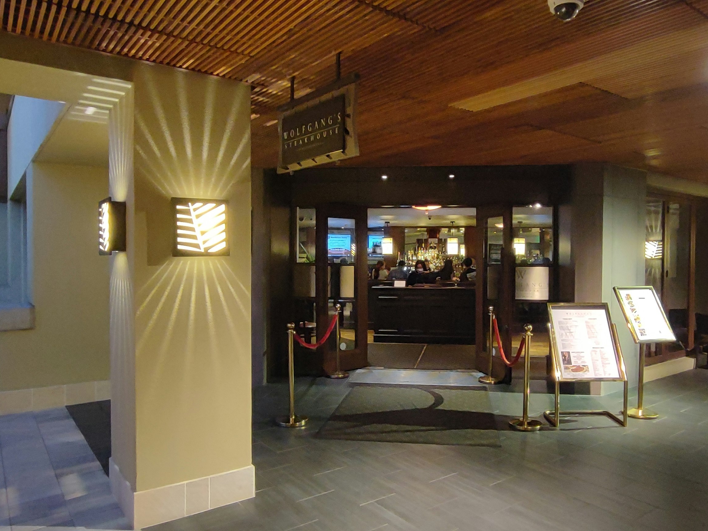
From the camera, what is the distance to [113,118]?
340cm

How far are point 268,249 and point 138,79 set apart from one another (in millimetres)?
3628

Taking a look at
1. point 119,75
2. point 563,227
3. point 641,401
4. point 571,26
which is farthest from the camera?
point 563,227

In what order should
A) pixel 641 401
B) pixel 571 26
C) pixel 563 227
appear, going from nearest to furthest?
pixel 571 26 < pixel 641 401 < pixel 563 227

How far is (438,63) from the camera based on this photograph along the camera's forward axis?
2910mm

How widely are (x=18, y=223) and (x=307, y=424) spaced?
5.60 meters

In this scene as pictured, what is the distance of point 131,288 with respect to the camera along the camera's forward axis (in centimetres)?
306

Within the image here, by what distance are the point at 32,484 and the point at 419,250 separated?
12.5 meters

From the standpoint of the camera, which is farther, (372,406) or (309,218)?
(309,218)

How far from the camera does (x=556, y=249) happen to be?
6.26m

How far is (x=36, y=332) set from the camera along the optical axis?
5.52m

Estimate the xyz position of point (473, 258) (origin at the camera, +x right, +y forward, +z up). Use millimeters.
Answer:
(3325, 14671, 192)

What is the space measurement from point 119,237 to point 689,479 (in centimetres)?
408

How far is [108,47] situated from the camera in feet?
9.22

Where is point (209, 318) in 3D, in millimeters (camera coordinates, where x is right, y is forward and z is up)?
(-872, 3267, -321)

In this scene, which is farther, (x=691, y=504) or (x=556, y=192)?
(x=556, y=192)

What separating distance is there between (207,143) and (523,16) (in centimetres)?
190

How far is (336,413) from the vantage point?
5208 millimetres

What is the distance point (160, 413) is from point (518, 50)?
9.15ft

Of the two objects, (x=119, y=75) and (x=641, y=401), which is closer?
(x=119, y=75)

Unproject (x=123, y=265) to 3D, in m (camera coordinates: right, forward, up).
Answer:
(-1.37, 3.24, 0.00)

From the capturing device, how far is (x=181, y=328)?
317cm

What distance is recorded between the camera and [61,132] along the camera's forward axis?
4326 mm
